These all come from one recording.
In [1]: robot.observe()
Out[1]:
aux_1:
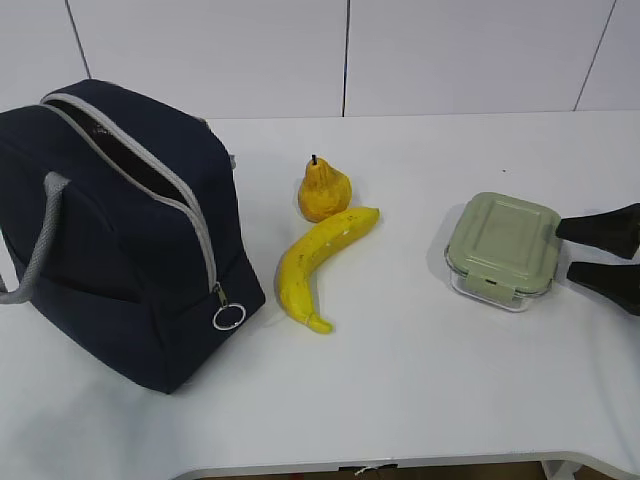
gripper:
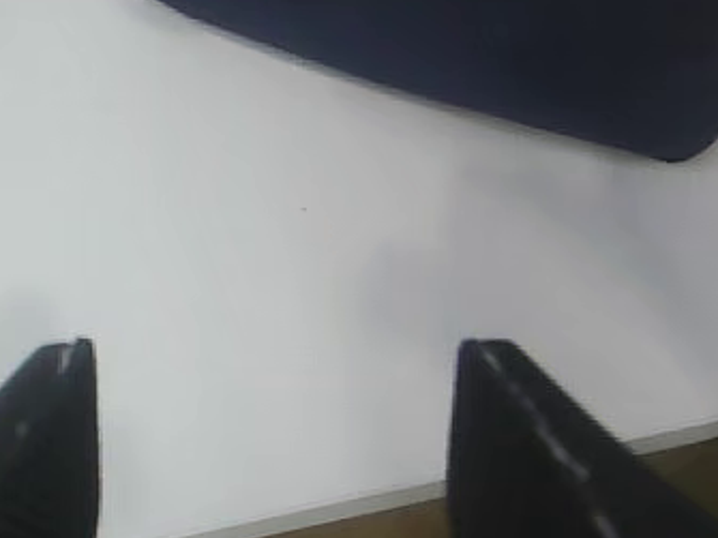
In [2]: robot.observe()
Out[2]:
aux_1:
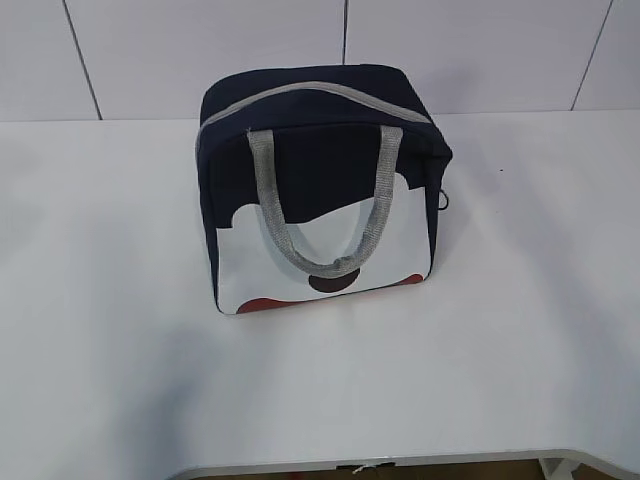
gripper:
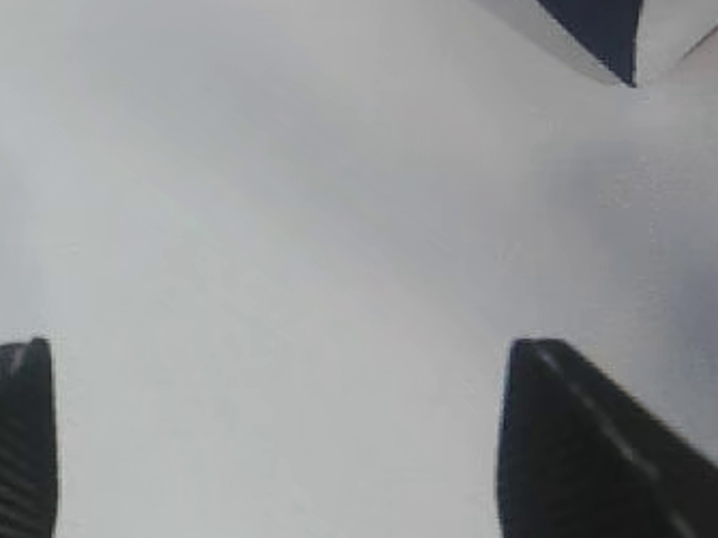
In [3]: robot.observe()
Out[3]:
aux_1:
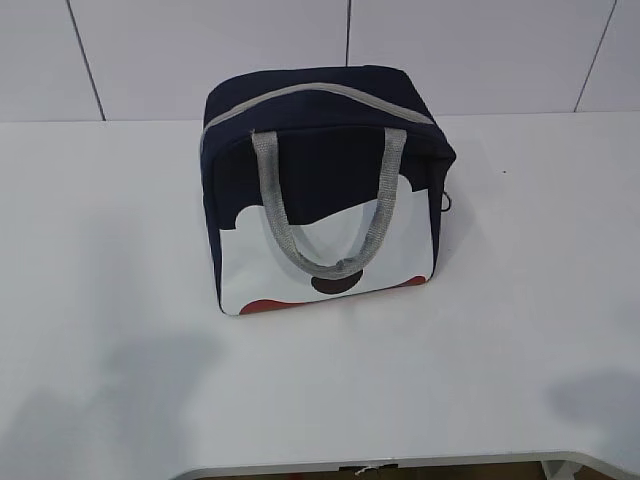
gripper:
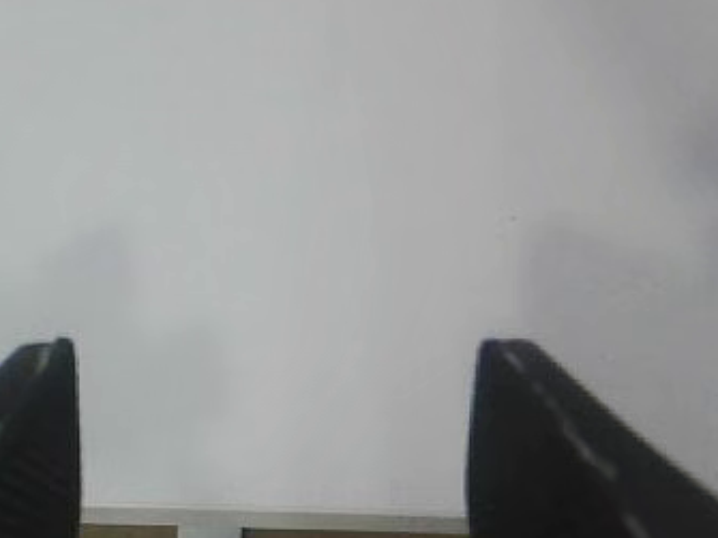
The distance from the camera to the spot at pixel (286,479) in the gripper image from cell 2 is 17.4 inches.
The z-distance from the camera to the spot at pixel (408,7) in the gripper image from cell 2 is 19.2 inches.
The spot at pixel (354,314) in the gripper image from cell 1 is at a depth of 12.5 inches.
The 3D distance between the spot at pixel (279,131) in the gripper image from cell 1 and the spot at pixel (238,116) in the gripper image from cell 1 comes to 0.6 inches.
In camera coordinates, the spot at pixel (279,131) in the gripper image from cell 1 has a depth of 13.8 inches.
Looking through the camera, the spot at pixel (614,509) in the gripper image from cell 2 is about 3.5 inches away.
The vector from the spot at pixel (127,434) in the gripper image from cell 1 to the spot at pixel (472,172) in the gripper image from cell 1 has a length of 5.5 inches.
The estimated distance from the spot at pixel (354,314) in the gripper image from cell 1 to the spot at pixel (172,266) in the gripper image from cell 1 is 2.3 inches.
